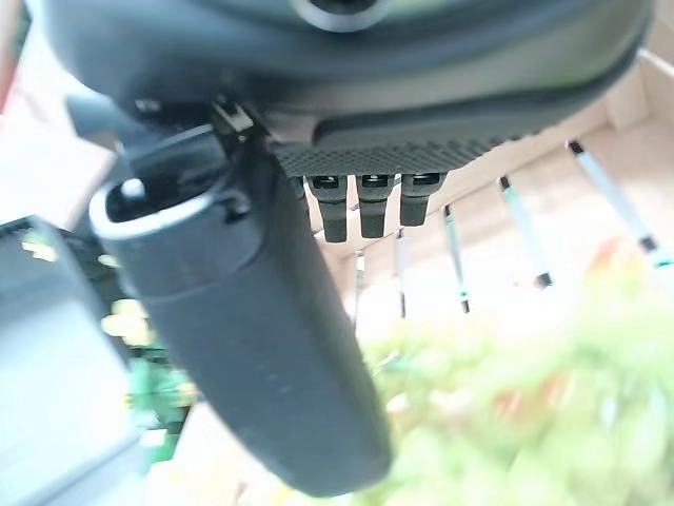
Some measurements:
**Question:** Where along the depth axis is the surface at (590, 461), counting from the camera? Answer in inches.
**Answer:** 4.5 inches

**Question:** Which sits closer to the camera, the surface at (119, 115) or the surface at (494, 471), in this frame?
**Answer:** the surface at (119, 115)

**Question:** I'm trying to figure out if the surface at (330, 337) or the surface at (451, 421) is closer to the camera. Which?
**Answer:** the surface at (330, 337)

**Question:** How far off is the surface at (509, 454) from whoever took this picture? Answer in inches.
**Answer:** 4.9 inches

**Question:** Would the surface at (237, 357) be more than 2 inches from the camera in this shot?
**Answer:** yes

